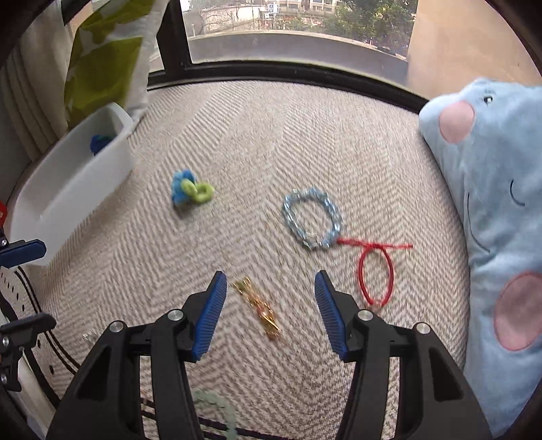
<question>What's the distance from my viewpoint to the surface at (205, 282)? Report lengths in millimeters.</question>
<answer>The depth is 171 mm.</answer>
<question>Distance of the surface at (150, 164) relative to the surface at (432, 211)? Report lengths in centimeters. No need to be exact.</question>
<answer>Estimated: 38 cm.</answer>
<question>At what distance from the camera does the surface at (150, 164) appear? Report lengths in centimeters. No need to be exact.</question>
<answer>About 25 cm from the camera.</answer>
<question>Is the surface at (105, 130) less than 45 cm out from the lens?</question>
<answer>yes</answer>
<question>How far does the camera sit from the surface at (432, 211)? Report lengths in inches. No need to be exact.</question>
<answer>That's 8 in.</answer>
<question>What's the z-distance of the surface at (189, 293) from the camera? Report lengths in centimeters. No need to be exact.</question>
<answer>Around 17 cm.</answer>
